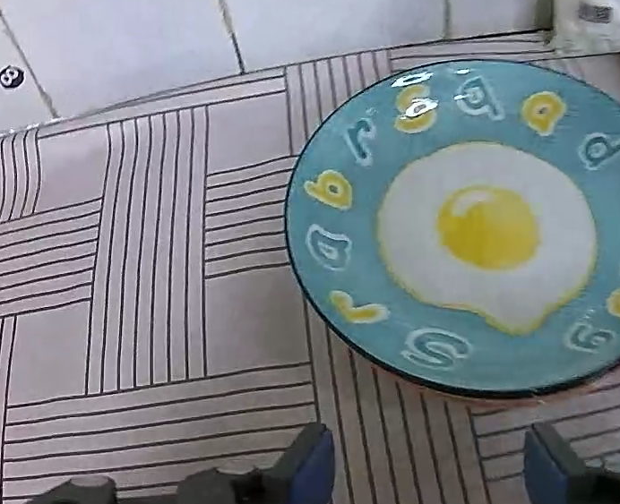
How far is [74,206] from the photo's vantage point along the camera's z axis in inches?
17.07

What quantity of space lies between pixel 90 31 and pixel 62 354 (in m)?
0.222

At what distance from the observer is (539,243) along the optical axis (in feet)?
1.061

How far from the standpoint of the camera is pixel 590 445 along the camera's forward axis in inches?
11.24

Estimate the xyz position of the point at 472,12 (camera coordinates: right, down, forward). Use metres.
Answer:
(0.113, -0.175, 0.456)

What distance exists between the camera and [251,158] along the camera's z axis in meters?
0.429

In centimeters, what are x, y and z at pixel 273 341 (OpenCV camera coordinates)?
(-2.0, 4.7, 35.1)

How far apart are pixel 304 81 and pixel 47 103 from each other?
20.1cm

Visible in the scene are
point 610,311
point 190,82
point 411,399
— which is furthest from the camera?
point 190,82

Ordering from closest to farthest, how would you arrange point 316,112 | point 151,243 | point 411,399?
point 411,399
point 151,243
point 316,112

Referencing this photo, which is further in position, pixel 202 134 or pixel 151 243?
pixel 202 134

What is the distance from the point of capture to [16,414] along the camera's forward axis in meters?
0.351

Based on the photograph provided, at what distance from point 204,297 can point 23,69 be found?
0.777 feet

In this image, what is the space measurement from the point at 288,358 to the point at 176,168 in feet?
0.534

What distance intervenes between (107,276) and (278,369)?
0.129 m

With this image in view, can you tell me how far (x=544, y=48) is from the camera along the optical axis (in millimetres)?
452

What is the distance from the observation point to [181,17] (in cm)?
43.9

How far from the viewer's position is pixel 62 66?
18.05 inches

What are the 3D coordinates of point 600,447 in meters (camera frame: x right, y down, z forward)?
(0.134, 0.092, 0.284)

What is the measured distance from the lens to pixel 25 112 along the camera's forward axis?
483 mm

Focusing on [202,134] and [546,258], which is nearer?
[546,258]

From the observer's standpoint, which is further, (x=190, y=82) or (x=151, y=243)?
(x=190, y=82)

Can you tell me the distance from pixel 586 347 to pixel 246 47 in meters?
0.319
